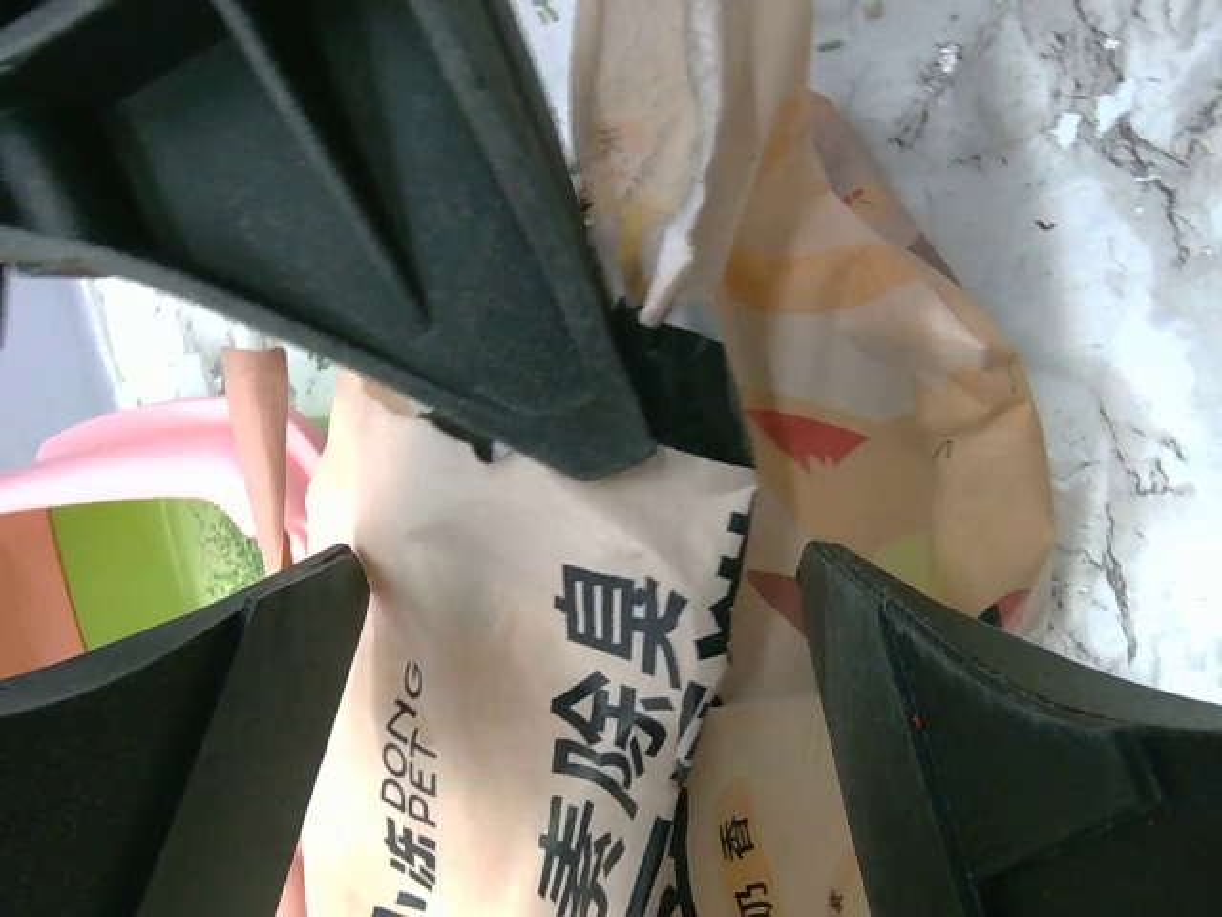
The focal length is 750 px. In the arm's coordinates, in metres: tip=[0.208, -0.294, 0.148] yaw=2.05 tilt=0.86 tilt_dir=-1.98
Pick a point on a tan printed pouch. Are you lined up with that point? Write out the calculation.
Tan printed pouch: pixel (554, 648)
Where the gripper would land if lowered straight down: (581, 561)
Error right in the picture ≈ 0.016 m (measured in the arm's xy plane; from this camera angle, the point appears left of the landing spot)
Error up in the picture ≈ -0.002 m
Picture right, in the arm's axes = (cos(yaw), sin(yaw)) = (cos(2.05), sin(2.05)) = (-0.461, 0.887)
Picture up, in the arm's axes = (-sin(yaw), cos(yaw)) = (-0.887, -0.461)
Move = error right × picture right + error up × picture up = 0.016 × (-0.461, 0.887) + (-0.002) × (-0.887, -0.461) = (-0.006, 0.015) m
Goal = tip + move = (0.208, -0.294) + (-0.006, 0.015) = (0.202, -0.279) m
Length of the move = √((-0.006)² + 0.015²) = 0.016 m
Lined up (within 0.02 m)? 0.016 < 0.02, so yes
